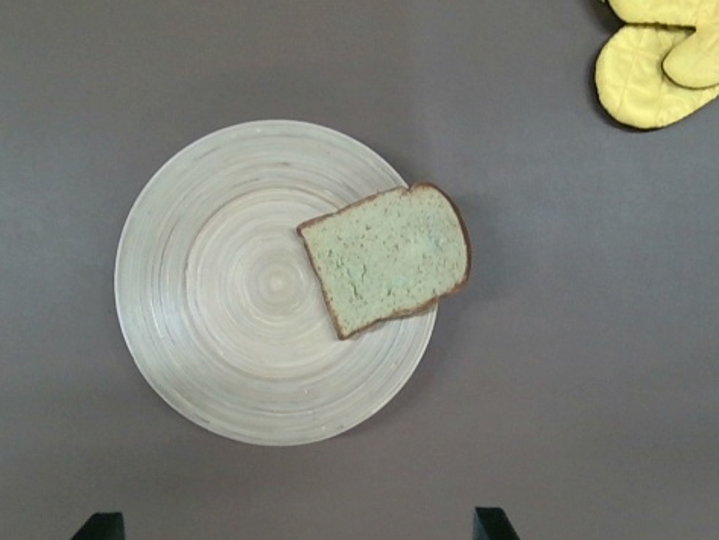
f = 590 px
the plate at (248, 349) depth (cm): 56.9
range to the bread at (386, 257) (cm): 52.6
pixel (237, 533) camera distance (cm): 57.7
camera depth of pixel (286, 239) (cm): 57.2
depth of pixel (547, 181) (cm): 57.3
